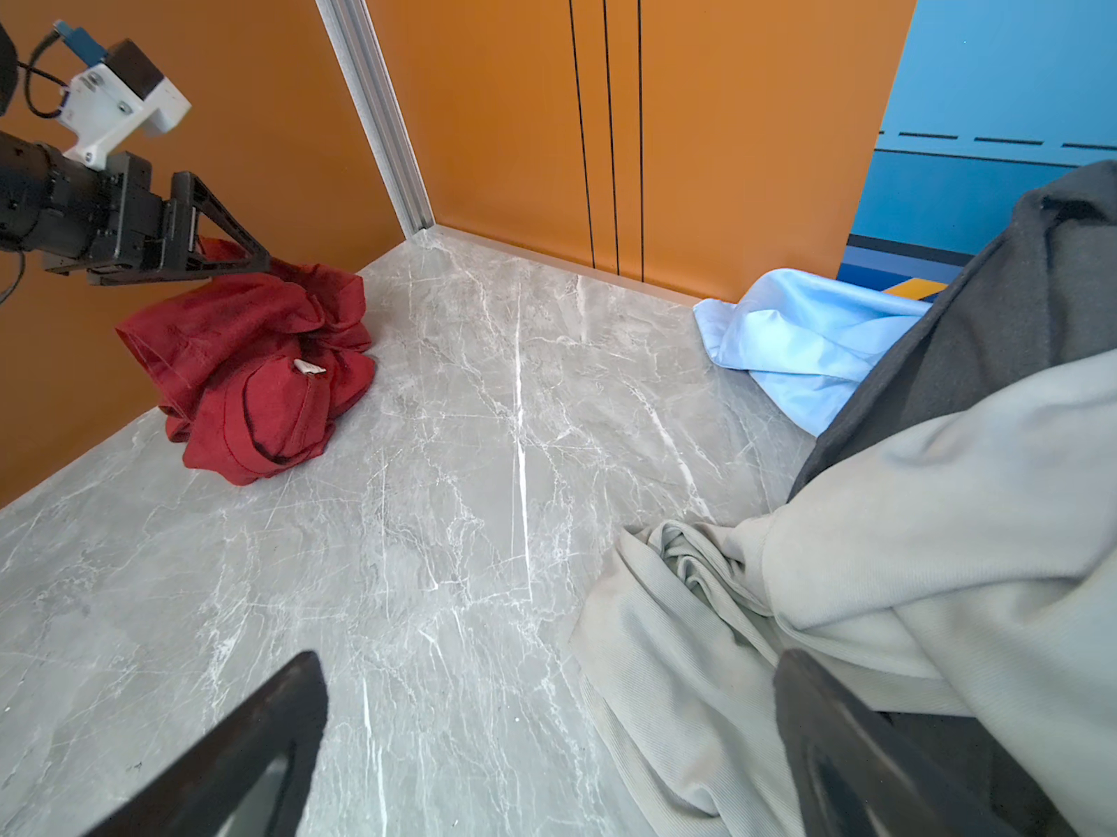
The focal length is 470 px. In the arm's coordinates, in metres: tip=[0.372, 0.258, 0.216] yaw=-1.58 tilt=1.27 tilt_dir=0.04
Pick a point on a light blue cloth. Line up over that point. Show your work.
Light blue cloth: pixel (800, 333)
Going straight down, the gripper lands at: (610, 818)
Error right in the picture ≈ 0.169 m
Error up in the picture ≈ 0.246 m
Picture right, in the arm's axes = (cos(yaw), sin(yaw)) = (cos(-1.58), sin(-1.58)) = (-0.009, -1.000)
Picture up, in the arm's axes = (-sin(yaw), cos(yaw)) = (1.000, -0.009)
Move = error right * picture right + error up * picture up = 0.169 * (-0.009, -1.000) + 0.246 * (1.000, -0.009) = (0.244, -0.171) m
Target = tip + move = (0.372, 0.258) + (0.244, -0.171) = (0.616, 0.087) m
Length of the move = sqrt(0.244^2 + (-0.171)^2) = 0.298 m
Lined up before moving (within 0.02 m)? 0.298 >= 0.02, so no
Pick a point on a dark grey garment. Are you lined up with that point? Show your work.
Dark grey garment: pixel (1090, 259)
Going straight down, the gripper lands at: (610, 818)
Error right in the picture ≈ 0.256 m
Error up in the picture ≈ 0.170 m
Picture right, in the arm's axes = (cos(yaw), sin(yaw)) = (cos(-1.58), sin(-1.58)) = (-0.009, -1.000)
Picture up, in the arm's axes = (-sin(yaw), cos(yaw)) = (1.000, -0.009)
Move = error right * picture right + error up * picture up = 0.256 * (-0.009, -1.000) + 0.170 * (1.000, -0.009) = (0.168, -0.258) m
Target = tip + move = (0.372, 0.258) + (0.168, -0.258) = (0.540, 0.000) m
Length of the move = sqrt(0.168^2 + (-0.258)^2) = 0.308 m
Lined up (within 0.02 m)? 0.308 >= 0.02, so no
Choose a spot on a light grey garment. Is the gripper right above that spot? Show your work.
Light grey garment: pixel (981, 507)
Going straight down, the gripper lands at: (610, 818)
Error right in the picture ≈ 0.151 m
Error up in the picture ≈ 0.064 m
Picture right, in the arm's axes = (cos(yaw), sin(yaw)) = (cos(-1.58), sin(-1.58)) = (-0.009, -1.000)
Picture up, in the arm's axes = (-sin(yaw), cos(yaw)) = (1.000, -0.009)
Move = error right * picture right + error up * picture up = 0.151 * (-0.009, -1.000) + 0.064 * (1.000, -0.009) = (0.063, -0.152) m
Target = tip + move = (0.372, 0.258) + (0.063, -0.152) = (0.435, 0.106) m
Length of the move = sqrt(0.063^2 + (-0.152)^2) = 0.165 m
Lined up (within 0.02 m)? 0.165 >= 0.02, so no
